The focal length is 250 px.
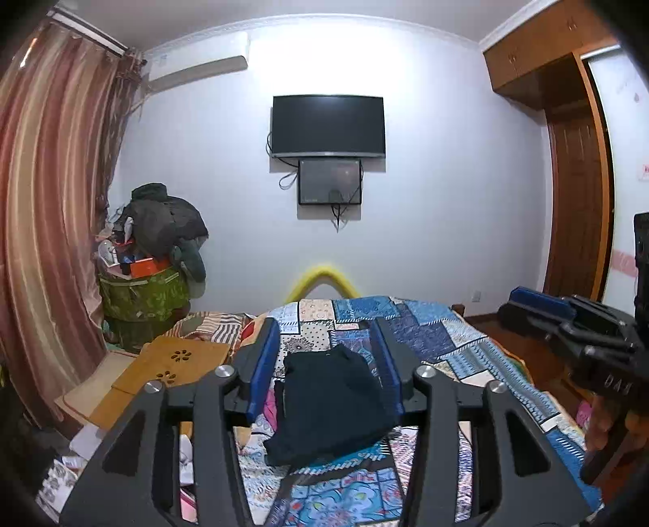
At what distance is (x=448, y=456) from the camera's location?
0.042 m

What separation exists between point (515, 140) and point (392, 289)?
1.743 m

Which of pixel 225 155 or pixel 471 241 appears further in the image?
pixel 471 241

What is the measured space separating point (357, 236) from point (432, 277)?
66.0 centimetres

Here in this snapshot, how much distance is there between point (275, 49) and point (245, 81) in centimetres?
34.7

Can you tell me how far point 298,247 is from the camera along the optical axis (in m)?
1.665

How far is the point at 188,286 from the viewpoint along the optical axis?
1652mm

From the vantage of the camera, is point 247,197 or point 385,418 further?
point 247,197

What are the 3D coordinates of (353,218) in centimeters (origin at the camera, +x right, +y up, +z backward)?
(18.8, 28.8, -163.3)

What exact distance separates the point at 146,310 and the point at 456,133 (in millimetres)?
2461

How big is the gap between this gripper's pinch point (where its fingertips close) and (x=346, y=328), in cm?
76.9

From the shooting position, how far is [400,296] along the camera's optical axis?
1784 millimetres

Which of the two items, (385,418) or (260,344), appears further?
(385,418)

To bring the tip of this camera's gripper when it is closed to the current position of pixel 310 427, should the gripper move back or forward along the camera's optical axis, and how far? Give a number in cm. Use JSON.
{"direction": "forward", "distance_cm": 25.8}

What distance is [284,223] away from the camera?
5.324 ft

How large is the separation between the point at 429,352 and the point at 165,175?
1940 mm

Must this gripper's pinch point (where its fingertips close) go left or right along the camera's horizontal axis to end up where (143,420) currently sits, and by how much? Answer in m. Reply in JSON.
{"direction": "left", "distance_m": 0.055}

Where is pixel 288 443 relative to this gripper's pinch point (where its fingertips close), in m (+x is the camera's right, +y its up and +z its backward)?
(-0.068, -0.302, -0.239)

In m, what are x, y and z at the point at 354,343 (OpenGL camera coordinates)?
(0.099, -0.279, -0.813)

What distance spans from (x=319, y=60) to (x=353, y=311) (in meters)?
1.673

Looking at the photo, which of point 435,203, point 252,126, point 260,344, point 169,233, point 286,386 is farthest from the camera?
point 435,203

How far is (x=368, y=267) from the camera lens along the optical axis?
5.639 feet

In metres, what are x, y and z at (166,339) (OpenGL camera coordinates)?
(-0.630, -0.306, -0.807)

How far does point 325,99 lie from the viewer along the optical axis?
4.458ft

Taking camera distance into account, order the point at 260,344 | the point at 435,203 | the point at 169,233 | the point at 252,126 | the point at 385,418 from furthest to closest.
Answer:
the point at 435,203 > the point at 252,126 > the point at 169,233 > the point at 385,418 > the point at 260,344

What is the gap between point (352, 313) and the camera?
93.4 centimetres

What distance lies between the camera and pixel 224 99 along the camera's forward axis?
1.384 m
